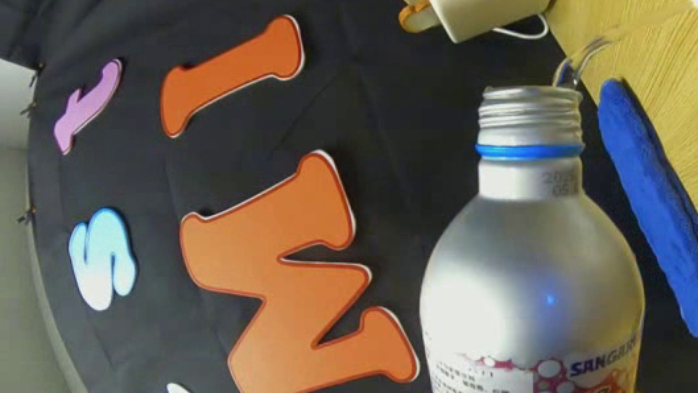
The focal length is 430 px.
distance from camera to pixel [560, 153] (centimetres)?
9.3 centimetres
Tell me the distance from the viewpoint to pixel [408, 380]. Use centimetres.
56.0 centimetres
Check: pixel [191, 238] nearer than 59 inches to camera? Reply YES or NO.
YES
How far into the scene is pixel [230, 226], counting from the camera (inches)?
27.0 inches
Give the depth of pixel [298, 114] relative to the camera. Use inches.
26.8 inches
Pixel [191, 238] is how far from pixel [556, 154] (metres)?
0.714 metres
